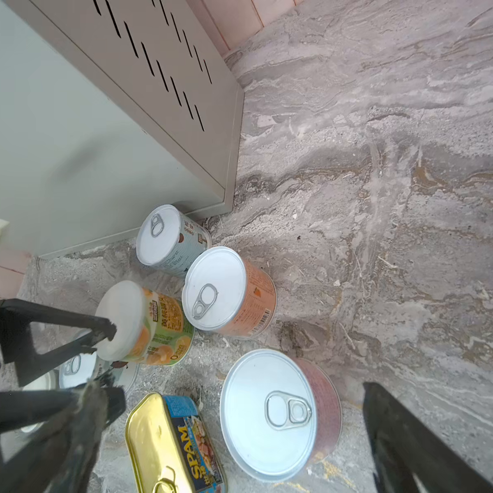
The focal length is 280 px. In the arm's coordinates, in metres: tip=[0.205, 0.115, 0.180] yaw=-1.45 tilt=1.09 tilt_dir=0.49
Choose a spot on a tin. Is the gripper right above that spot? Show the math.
Tin: at (170, 447)
Going straight down, the gripper lands at: (351, 400)
Offset right in the picture ≈ -0.144 m
Offset up in the picture ≈ -0.032 m
Picture right, in the arm's axes = (cos(yaw), sin(yaw)) = (cos(-1.45), sin(-1.45)) = (0.121, -0.993)
Picture up, in the arm's axes = (-sin(yaw), cos(yaw)) = (0.993, 0.121)
Move = offset right × picture right + offset up × picture up = -0.144 × (0.121, -0.993) + (-0.032) × (0.993, 0.121) = (-0.049, 0.139) m
New position = tip + move = (0.205, 0.115) + (-0.049, 0.139) = (0.156, 0.254) m
Distance to move = √((-0.049)² + 0.139²) = 0.147 m
Lined up (within 0.02 m)? 0.147 ≥ 0.02, so no
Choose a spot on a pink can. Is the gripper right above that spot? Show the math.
Pink can: at (279, 397)
Going straight down, the gripper lands at: (351, 400)
Offset right in the picture ≈ -0.033 m
Offset up in the picture ≈ 0.001 m
Picture right, in the arm's axes = (cos(yaw), sin(yaw)) = (cos(-1.45), sin(-1.45)) = (0.121, -0.993)
Picture up, in the arm's axes = (-sin(yaw), cos(yaw)) = (0.993, 0.121)
Move = offset right × picture right + offset up × picture up = -0.033 × (0.121, -0.993) + 0.001 × (0.993, 0.121) = (-0.003, 0.033) m
New position = tip + move = (0.205, 0.115) + (-0.003, 0.033) = (0.202, 0.148) m
Distance to move = √((-0.003)² + 0.033²) = 0.033 m
Lined up (within 0.02 m)? 0.033 ≥ 0.02, so no
